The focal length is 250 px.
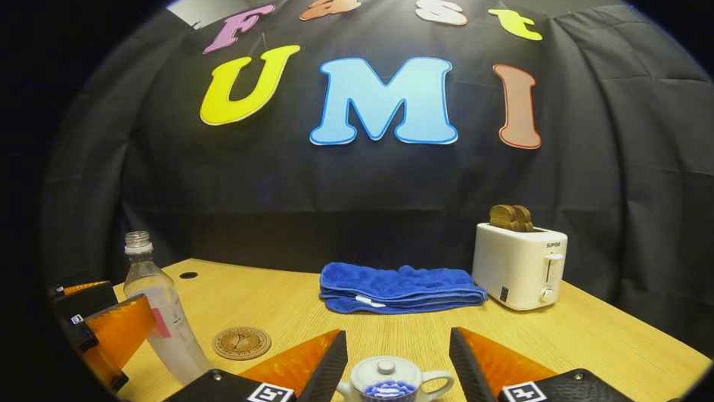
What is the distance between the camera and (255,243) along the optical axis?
0.649m

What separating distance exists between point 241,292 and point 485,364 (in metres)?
0.528

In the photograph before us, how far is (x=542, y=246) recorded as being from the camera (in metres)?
0.312

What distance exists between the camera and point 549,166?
558 millimetres

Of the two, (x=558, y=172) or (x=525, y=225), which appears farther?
(x=558, y=172)

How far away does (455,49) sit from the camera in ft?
1.969

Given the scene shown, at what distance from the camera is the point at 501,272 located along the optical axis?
382 millimetres

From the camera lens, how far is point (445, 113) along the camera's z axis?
0.585 meters

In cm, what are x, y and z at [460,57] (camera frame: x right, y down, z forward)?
(29.7, -54.1, 59.6)

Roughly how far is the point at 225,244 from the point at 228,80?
607 millimetres

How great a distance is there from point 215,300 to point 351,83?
698mm

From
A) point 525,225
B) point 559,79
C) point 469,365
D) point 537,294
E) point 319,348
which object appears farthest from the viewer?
point 559,79

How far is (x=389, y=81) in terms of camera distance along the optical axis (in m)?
0.610

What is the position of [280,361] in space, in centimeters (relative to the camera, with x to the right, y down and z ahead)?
(-4.3, 8.8, 9.3)

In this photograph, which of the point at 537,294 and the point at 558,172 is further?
the point at 558,172

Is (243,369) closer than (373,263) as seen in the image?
Yes

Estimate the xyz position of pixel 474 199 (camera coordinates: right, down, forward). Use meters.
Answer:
(0.306, -0.010, 0.580)

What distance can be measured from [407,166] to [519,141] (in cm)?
35.7

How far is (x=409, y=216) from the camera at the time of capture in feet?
1.954

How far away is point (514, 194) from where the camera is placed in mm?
569

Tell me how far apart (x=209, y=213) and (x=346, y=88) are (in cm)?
57.5

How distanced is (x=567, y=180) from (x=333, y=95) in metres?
0.759

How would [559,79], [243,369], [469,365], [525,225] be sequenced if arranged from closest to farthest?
[469,365] → [243,369] → [525,225] → [559,79]
